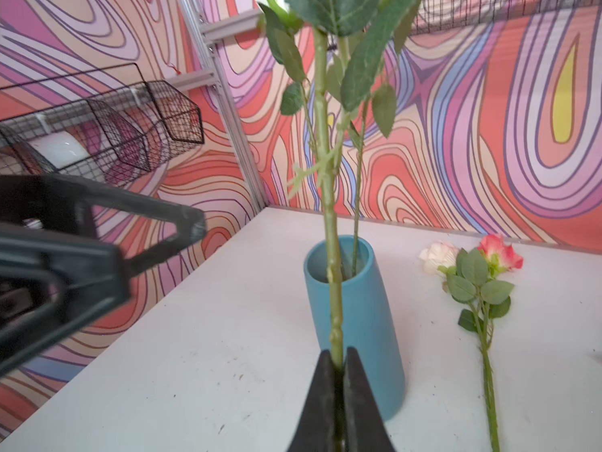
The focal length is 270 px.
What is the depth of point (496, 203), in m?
0.552
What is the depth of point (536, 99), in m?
0.444
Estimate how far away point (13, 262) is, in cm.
6.9
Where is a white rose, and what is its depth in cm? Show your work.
Position in the image: (440, 254)
Edges: (423, 267), (455, 247)
Apparent span = sqrt((455 - 423)^2 + (267 - 247)^2) = 38 px
True span ≈ 6.6 cm
Distance = focal length * true span / apparent span = 270 * 6.6 / 38 = 46.9 cm
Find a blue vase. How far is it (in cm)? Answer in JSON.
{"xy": [367, 326], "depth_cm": 25.8}
